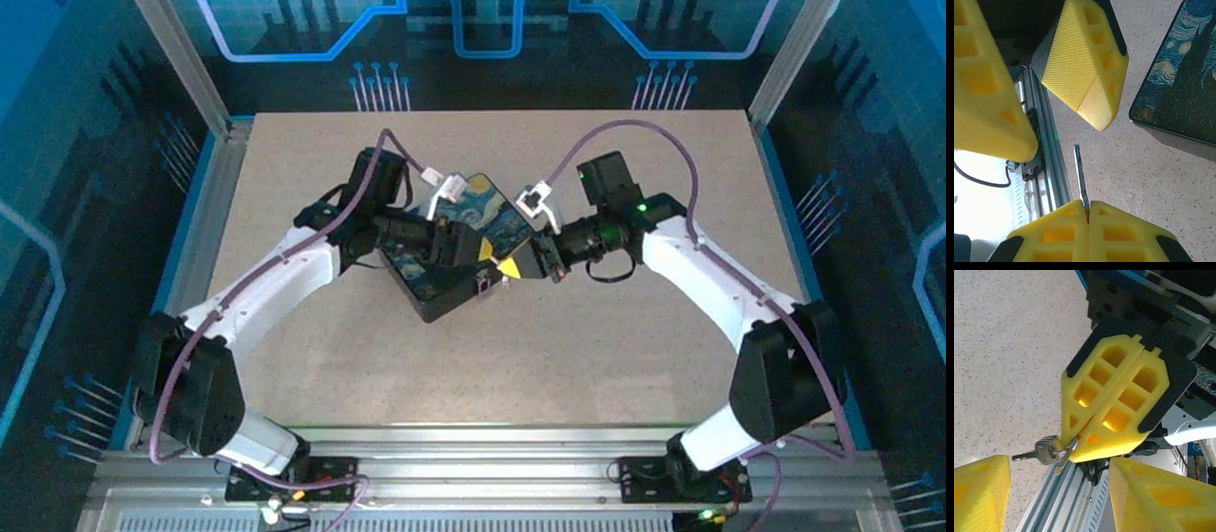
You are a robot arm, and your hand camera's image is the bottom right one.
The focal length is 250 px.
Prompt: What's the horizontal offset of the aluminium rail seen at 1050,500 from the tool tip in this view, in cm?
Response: Left 1.3cm

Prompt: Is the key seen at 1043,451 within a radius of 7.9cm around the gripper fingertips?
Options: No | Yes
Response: Yes

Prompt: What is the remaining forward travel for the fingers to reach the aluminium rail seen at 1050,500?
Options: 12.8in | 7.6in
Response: 7.6in

